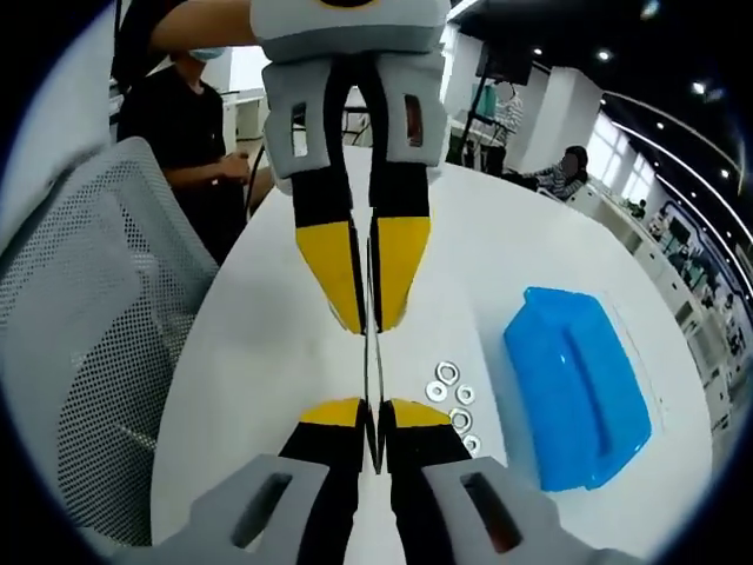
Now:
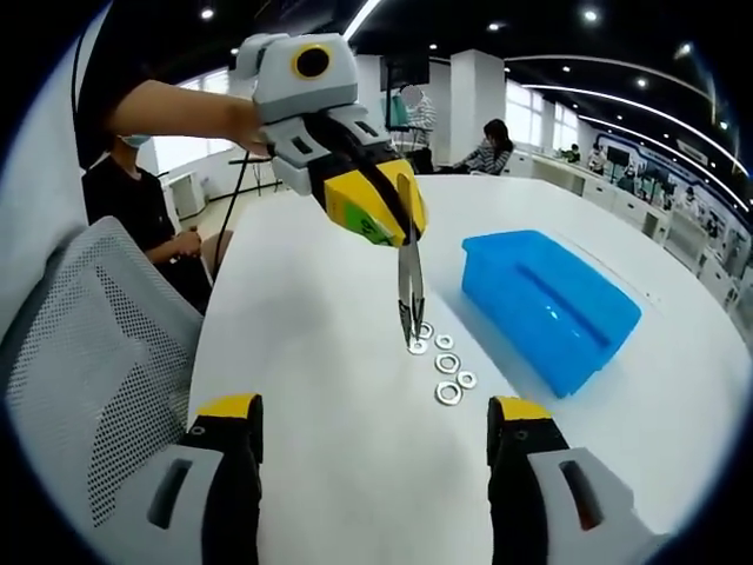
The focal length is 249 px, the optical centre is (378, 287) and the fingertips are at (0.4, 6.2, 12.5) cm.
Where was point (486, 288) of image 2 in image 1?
[526, 348]
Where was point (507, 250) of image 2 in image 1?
[562, 311]
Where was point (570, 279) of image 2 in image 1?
[605, 366]
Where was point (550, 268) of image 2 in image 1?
[592, 346]
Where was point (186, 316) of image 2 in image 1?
[199, 262]
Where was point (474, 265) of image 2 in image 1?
[526, 317]
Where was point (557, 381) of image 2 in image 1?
[548, 475]
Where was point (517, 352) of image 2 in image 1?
[527, 429]
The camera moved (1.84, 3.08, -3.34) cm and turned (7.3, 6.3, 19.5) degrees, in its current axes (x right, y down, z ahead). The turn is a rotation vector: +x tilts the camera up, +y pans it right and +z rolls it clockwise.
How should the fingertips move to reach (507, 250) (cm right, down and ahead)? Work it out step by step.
Same point in image 1: (562, 311)
Lens distortion: too large to triangulate
Depth ≈ 24.7 cm
Right of the camera ≈ 14.3 cm
Down from the camera ≈ -4.1 cm
Offset = (right, down, depth) − fingertips = (14.3, -4.1, 24.7) − (0.4, 6.2, 12.5) = (13.9, -10.3, 12.2) cm
Is that point where the fingertips would close? no
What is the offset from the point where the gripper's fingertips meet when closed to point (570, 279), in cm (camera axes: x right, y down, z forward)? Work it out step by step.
Same point in image 1: (605, 366)
Lens distortion: large, but it has little effect on this depth
Without the rotation = (605, 366) rotated by (-7.3, -6.3, -19.5) degrees = (582, 320)
Disparity in y = 320 − 279 = 41 px
Pixels from centre = 320 − 287 = 33 px
Depth = (focal length × move down − pixels from centre × move ahead) ÷ disparity = (249 × 3.08 − 33 × (-3.34)) ÷ 41 = (766.92 − (-110.22)) ÷ 41 = 877.14 ÷ 41 = 21.4 cm
Right of the camera ≈ 21.1 cm
Down from the camera ≈ -0.8 cm
Offset = (right, down, depth) − fingertips = (21.1, -0.8, 21.4) − (0.4, 6.2, 12.5) = (20.7, -7.0, 8.9) cm
Is that point where the fingertips would close? no
